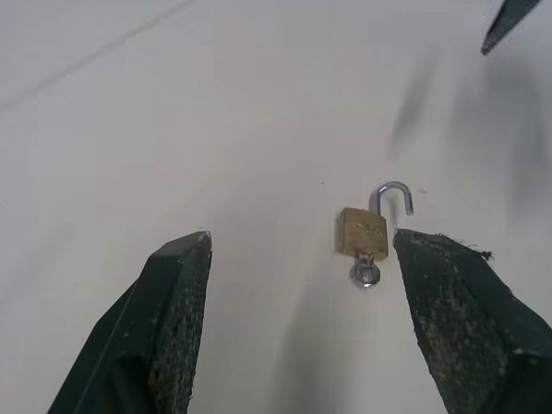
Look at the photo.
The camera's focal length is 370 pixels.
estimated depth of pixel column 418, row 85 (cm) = 28.0
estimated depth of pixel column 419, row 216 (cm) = 20.6
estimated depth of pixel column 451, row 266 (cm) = 7.3
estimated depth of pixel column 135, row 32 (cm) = 27.9
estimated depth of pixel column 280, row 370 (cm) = 14.3
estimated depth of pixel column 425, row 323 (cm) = 8.4
